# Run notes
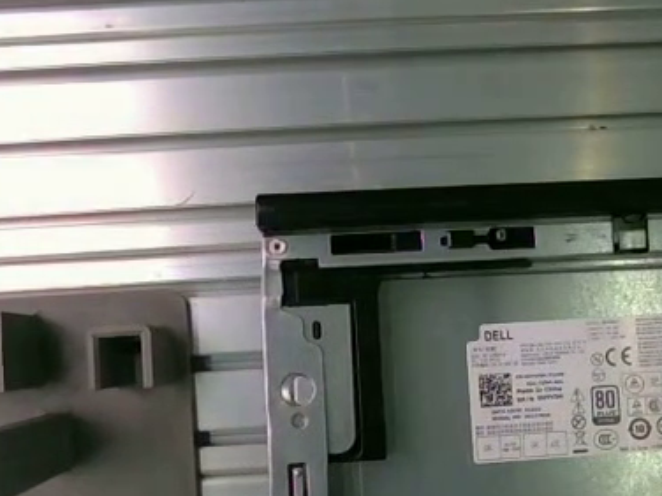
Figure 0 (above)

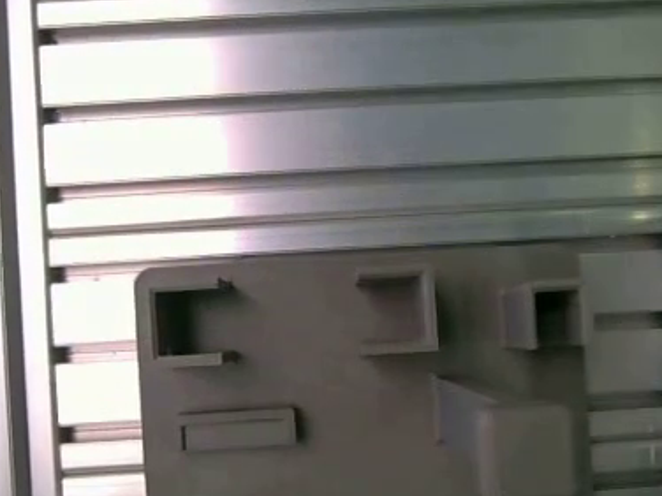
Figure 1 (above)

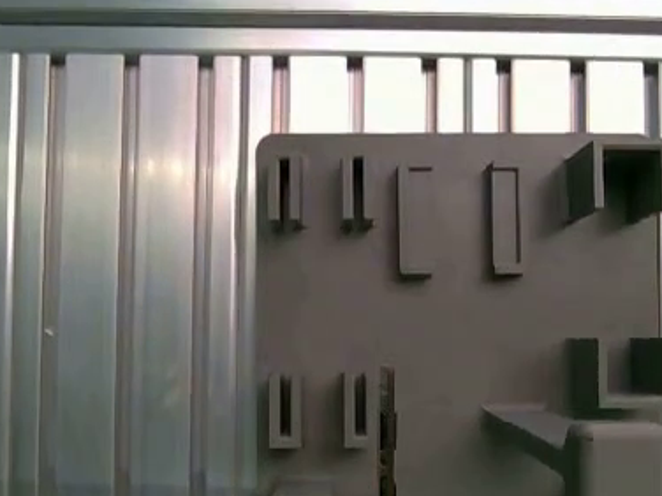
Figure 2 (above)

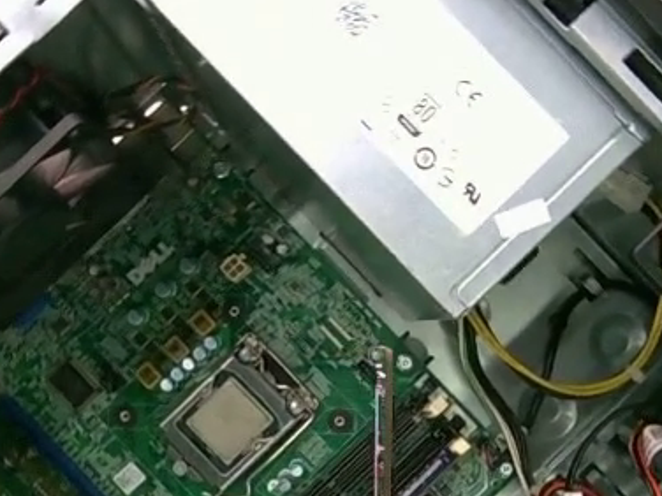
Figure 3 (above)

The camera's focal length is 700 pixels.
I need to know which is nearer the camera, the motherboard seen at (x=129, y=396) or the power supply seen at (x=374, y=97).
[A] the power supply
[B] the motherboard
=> [A]
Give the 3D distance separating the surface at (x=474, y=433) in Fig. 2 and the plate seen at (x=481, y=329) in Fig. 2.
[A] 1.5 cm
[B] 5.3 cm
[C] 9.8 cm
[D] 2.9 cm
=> [B]
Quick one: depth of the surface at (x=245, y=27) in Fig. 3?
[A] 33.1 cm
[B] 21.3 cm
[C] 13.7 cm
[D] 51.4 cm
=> [B]
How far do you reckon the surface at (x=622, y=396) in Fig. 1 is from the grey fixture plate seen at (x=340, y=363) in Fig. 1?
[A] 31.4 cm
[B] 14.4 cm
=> [B]
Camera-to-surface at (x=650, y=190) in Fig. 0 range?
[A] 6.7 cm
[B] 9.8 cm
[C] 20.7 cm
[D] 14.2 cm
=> [C]
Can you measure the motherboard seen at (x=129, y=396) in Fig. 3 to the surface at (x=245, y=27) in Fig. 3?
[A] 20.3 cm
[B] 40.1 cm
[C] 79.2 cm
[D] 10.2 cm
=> [A]
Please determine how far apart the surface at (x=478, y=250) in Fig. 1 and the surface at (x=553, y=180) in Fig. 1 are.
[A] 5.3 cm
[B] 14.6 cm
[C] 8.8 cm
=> [A]
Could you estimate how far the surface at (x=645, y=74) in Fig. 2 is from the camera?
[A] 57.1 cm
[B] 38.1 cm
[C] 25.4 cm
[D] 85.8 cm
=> [B]
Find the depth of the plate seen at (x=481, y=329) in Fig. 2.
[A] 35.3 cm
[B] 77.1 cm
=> [A]
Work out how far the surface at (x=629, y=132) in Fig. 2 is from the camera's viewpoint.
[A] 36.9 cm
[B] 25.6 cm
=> [A]
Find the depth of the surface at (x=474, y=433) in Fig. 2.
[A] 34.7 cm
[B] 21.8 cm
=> [A]
